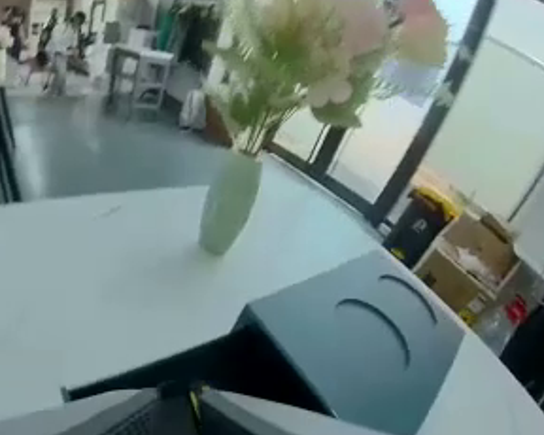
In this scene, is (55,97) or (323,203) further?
(55,97)

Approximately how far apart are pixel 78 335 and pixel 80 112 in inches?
131.63

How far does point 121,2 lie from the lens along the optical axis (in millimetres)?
3486

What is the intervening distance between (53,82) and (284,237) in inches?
165.33

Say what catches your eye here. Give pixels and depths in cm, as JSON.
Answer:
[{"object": "box", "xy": [378, 341], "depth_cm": 24.7}]

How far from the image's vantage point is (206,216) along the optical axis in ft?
1.121

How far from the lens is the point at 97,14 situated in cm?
351.3

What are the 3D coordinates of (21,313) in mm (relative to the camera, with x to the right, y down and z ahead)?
(-215, 82, 175)

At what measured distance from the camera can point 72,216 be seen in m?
0.301

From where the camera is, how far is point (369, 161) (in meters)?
3.012

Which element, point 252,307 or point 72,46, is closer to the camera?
point 252,307

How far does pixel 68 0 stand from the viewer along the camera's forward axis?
3.126 metres

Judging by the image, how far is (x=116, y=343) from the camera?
0.667ft

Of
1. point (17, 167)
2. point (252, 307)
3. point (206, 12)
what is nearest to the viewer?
point (252, 307)

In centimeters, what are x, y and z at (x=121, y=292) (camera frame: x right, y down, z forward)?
(-14.8, 7.4, 24.9)

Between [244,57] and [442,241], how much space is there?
6.937 feet

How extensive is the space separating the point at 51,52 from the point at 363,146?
168.19 inches

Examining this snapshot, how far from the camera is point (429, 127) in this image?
259.3cm
